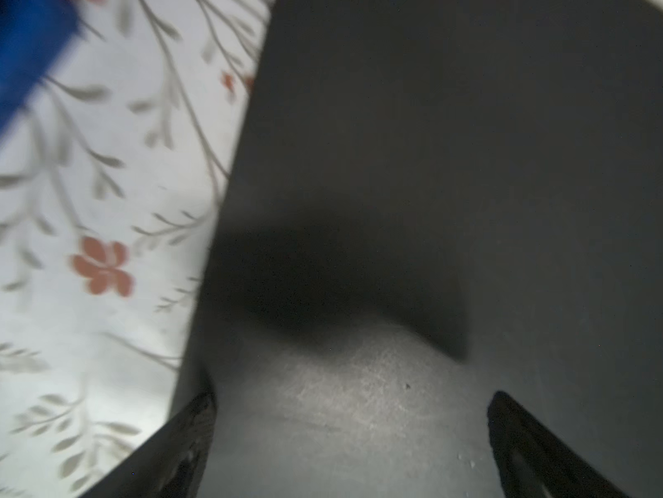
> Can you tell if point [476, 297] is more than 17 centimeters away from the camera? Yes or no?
No.
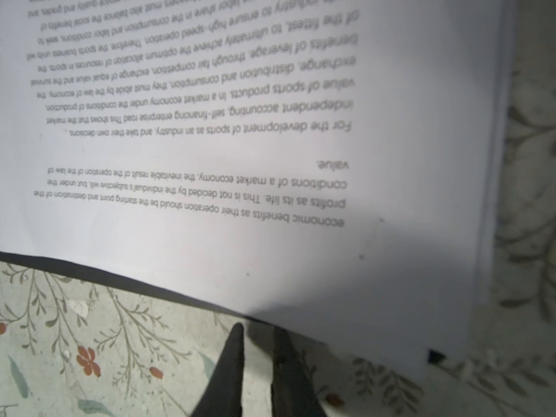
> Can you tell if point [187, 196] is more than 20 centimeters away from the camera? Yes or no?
No.
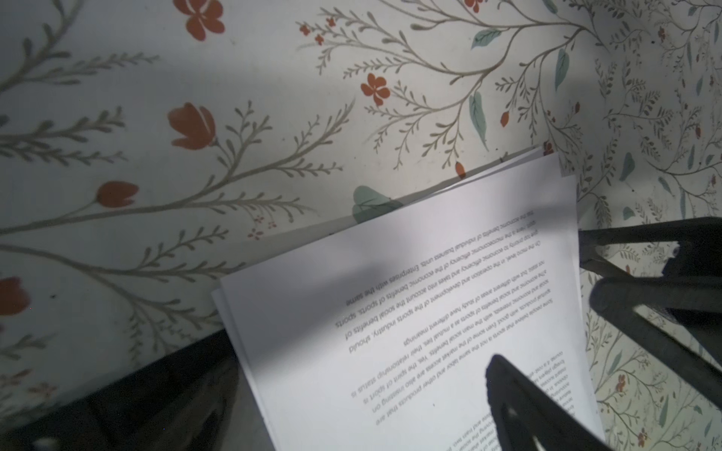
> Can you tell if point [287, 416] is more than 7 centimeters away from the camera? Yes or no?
Yes.
